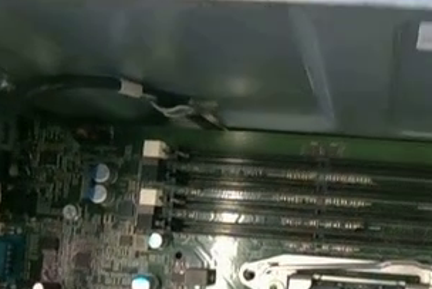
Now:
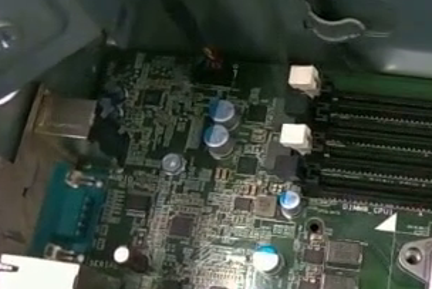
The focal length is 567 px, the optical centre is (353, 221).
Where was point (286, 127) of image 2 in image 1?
[142, 191]
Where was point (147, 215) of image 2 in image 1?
[57, 253]
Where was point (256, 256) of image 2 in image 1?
[134, 283]
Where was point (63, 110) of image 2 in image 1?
out of view
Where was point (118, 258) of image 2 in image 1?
out of view
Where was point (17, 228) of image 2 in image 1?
out of view
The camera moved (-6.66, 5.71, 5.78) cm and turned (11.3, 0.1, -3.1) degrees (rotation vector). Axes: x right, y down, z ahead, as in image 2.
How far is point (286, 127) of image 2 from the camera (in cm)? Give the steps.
Same point in image 1: (142, 191)
Lens distortion: small
With the camera's turn undone = (142, 191) rotated by (-11.3, -0.1, 3.1) degrees = (138, 292)
Shift in y = 292 − 127 = 165 px
Pixels from centre = 292 − 221 = 71 px
Depth = (focal length × move down − pixels from centre × move ahead) / shift = (567 × 5.71 − 71 × 5.78) / 165 = (3237.57 − 410.38) / 165 = 2827.19 / 165 = 17.1 cm
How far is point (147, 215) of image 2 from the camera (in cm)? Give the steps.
Same point in image 1: (57, 253)
Lens distortion: small
With the camera's turn undone = (57, 253) rotated by (-11.3, -0.1, 3.1) degrees = (43, 351)
Shift in y = 351 − 215 = 136 px
Pixels from centre = 351 − 221 = 130 px
Depth = (focal length × move down − pixels from centre × move ahead) / shift = (567 × 5.71 − 130 × 5.78) / 136 = (3237.57 − 751.4) / 136 = 2486.17 / 136 = 18.3 cm
